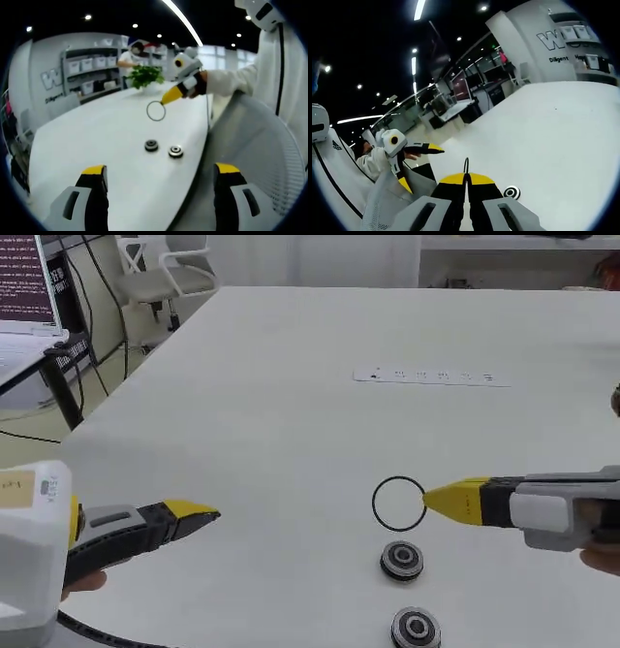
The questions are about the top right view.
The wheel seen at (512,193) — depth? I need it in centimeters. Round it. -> 17 cm from the camera.
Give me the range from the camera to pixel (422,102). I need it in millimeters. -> About 3820 mm.
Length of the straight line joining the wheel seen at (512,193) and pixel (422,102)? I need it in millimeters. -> Around 4238 mm.
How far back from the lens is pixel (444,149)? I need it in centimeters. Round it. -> The depth is 53 cm.
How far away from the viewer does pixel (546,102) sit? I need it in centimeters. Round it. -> Somewhere near 45 cm.
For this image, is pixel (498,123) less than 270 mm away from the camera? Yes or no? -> no
